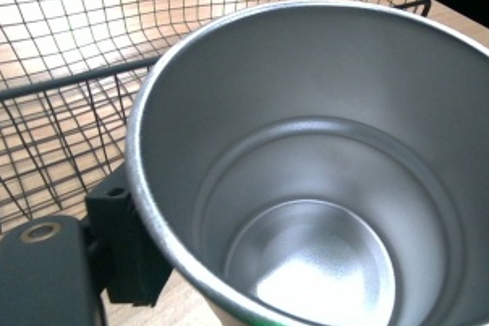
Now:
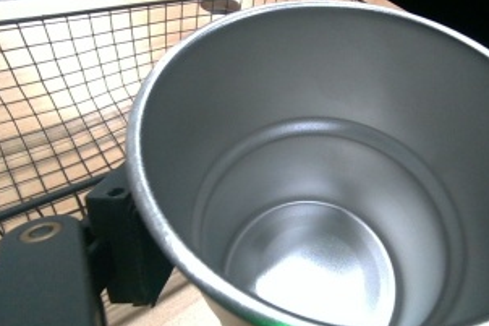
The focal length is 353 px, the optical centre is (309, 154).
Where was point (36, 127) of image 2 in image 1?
[21, 74]
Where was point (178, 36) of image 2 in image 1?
[166, 0]
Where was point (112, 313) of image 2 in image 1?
hidden
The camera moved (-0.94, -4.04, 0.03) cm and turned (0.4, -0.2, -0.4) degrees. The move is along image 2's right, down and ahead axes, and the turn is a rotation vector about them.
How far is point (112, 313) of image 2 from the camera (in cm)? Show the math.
Match in image 1: hidden, so can't triangulate
Estimated depth ≈ 18.3 cm
